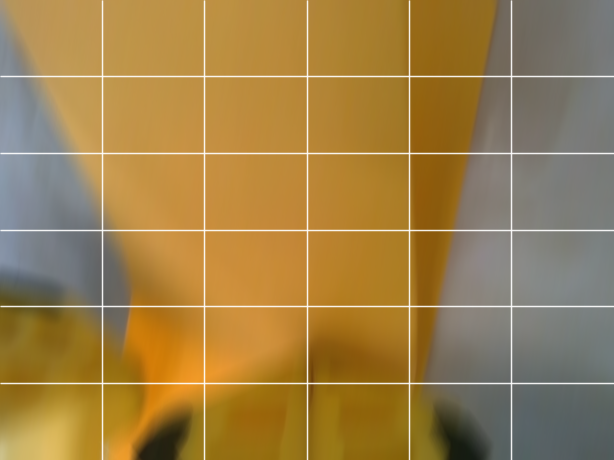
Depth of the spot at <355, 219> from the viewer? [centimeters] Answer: 7.4cm
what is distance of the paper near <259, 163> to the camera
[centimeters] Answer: 8.3cm
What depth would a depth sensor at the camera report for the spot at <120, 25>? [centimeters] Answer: 9.5cm
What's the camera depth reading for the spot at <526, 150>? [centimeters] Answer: 5.8cm
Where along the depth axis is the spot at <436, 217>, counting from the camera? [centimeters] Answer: 6.6cm
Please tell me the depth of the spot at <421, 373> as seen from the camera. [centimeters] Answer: 7.7cm
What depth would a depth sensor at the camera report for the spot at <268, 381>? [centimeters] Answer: 7.7cm
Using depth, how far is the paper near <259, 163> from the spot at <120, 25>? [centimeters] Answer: 5.4cm
